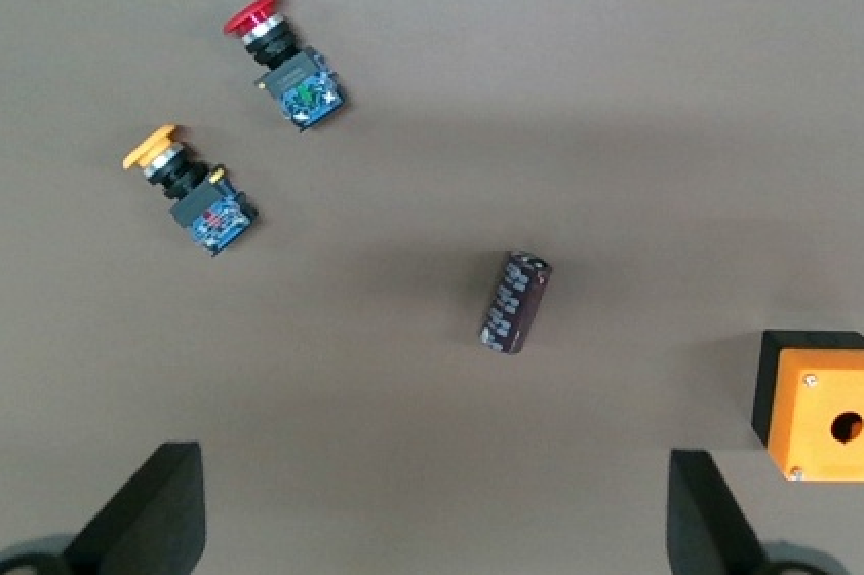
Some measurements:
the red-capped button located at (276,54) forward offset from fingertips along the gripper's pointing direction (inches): 12.7
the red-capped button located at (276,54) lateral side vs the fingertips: left
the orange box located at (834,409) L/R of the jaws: right
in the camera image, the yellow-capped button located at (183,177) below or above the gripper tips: above
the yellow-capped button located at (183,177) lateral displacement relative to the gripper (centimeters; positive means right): -17.6
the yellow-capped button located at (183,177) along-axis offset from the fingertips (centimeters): 32.5
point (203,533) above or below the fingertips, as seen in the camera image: below
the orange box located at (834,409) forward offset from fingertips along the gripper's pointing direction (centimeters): 31.9
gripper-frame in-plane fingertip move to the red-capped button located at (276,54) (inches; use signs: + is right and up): [-4.6, 3.8]
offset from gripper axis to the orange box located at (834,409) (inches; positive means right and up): [8.9, -4.8]
